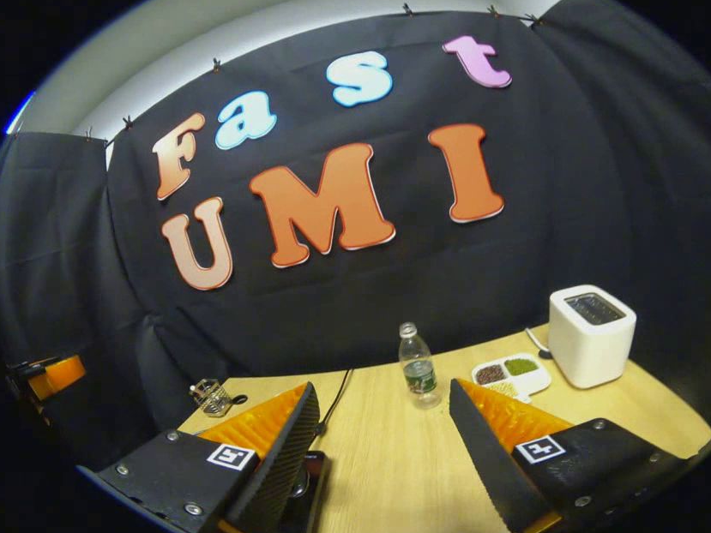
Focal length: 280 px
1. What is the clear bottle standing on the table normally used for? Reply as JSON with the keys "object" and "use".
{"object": "clear bottle", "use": "holding drinks such as water"}
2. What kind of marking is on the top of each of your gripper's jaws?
Each jaw has a square black-and-white marker on it.
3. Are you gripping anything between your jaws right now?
No, my jaws are open with nothing held between them.
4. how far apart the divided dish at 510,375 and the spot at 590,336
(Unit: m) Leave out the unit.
0.213
